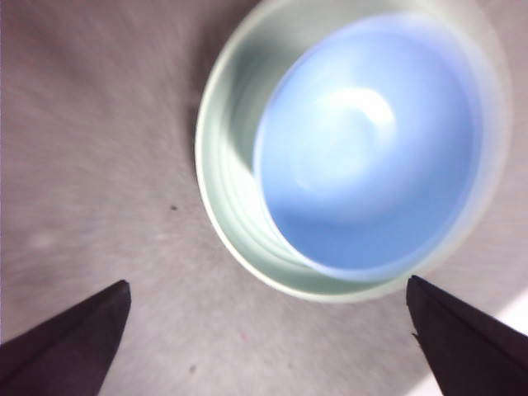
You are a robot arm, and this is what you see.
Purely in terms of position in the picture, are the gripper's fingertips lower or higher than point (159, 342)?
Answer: higher
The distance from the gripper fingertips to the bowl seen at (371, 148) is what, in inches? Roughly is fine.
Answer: 6 in
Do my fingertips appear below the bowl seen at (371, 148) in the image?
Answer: yes
